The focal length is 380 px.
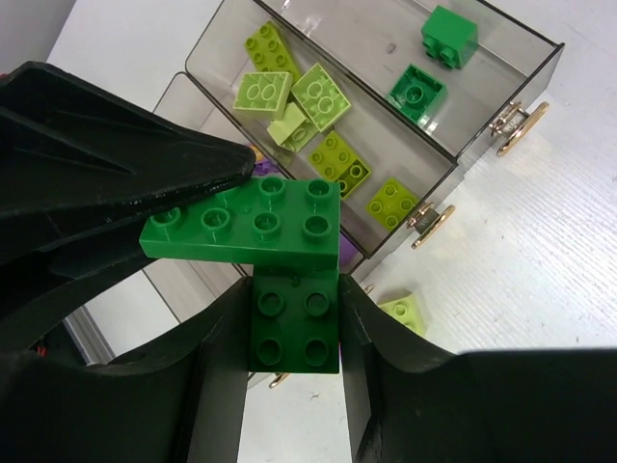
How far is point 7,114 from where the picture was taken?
0.371 ft

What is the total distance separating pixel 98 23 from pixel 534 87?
1.566ft

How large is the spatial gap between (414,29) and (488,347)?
0.803 feet

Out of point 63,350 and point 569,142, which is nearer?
point 569,142

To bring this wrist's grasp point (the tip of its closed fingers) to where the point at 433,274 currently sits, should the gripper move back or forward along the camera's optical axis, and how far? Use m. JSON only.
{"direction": "forward", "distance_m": 0.139}

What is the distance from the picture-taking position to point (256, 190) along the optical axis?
0.135 meters

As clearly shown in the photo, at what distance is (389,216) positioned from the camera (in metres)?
0.277

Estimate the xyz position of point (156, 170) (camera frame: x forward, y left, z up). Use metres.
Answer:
(0.123, 0.050, 0.021)

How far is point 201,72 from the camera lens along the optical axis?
0.330 m

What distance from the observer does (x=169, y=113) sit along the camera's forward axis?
0.339 metres

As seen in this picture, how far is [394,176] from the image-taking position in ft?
0.978

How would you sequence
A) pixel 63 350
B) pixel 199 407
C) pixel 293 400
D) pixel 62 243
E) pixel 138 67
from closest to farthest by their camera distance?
1. pixel 199 407
2. pixel 62 243
3. pixel 293 400
4. pixel 138 67
5. pixel 63 350

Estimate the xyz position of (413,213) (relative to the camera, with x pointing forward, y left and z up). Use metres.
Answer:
(0.231, -0.062, 0.013)

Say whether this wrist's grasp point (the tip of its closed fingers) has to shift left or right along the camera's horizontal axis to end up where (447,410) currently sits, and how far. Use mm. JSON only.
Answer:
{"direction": "right", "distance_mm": 19}

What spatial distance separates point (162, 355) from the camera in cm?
7.6

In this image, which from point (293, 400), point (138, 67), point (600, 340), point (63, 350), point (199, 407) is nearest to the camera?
point (199, 407)

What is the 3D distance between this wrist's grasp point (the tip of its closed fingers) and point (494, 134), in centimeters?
17.2

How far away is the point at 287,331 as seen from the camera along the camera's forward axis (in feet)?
0.427

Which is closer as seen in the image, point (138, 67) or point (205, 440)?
point (205, 440)

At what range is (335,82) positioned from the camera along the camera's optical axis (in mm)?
319

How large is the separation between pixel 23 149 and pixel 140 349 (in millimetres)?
85

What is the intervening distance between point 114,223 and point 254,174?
0.226 metres

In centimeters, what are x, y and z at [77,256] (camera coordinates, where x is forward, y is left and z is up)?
(12.0, 7.4, -0.7)

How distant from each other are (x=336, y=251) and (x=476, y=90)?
21.6 centimetres

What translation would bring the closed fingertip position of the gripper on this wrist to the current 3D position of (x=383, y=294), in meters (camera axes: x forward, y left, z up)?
(0.156, -0.063, -0.029)

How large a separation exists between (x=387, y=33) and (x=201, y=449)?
12.33 inches

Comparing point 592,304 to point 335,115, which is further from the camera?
point 335,115
